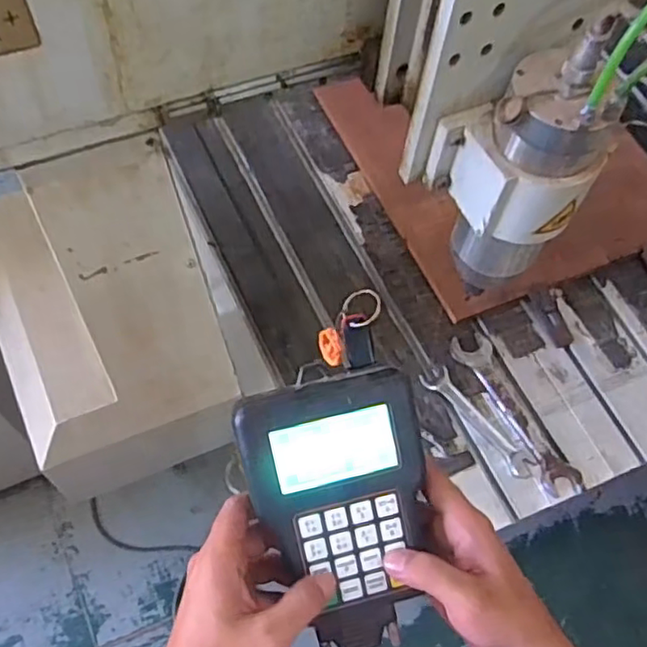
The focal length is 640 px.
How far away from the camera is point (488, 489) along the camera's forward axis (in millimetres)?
816

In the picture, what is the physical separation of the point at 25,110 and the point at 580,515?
4.790ft

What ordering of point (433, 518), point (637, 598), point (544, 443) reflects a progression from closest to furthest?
point (433, 518)
point (544, 443)
point (637, 598)

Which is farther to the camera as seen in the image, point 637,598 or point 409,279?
point 637,598

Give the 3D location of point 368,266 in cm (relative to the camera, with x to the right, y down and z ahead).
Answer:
(6.6, -7.6, 97.4)

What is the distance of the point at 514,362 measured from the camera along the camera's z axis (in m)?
0.915

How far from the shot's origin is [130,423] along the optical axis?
2.504 ft

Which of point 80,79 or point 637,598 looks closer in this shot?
point 80,79

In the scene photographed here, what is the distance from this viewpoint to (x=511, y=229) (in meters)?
0.669

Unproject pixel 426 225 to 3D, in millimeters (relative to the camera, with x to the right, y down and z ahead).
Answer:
(151, -136, 994)

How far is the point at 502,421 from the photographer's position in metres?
0.857

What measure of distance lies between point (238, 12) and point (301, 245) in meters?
0.412

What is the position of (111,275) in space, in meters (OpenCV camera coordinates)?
(-0.233, -0.047, 0.719)

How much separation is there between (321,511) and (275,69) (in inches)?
18.25

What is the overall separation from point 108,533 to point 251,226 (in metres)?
0.878

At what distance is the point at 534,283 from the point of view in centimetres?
96.4

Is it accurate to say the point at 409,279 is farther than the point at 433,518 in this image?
Yes

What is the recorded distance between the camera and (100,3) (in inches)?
21.89

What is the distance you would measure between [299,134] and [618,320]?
57.8 centimetres

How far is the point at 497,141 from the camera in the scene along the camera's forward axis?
64.6cm

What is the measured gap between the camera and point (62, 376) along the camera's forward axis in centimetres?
76.7

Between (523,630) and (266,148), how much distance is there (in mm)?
891

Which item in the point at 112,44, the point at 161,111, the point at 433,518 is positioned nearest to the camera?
the point at 433,518
